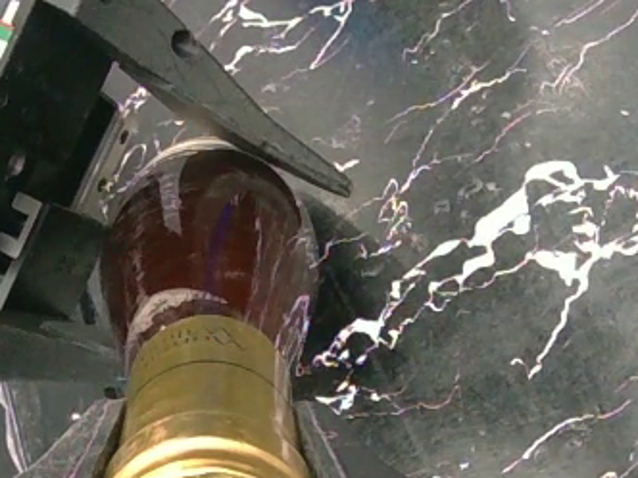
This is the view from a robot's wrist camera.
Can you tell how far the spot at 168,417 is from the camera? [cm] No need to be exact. 11 centimetres
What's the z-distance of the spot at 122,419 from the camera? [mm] 125 millimetres
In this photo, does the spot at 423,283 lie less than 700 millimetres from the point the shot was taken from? Yes
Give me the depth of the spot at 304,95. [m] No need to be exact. 0.44 metres
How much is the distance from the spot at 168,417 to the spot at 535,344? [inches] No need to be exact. 10 inches
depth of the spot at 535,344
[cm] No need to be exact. 34 centimetres
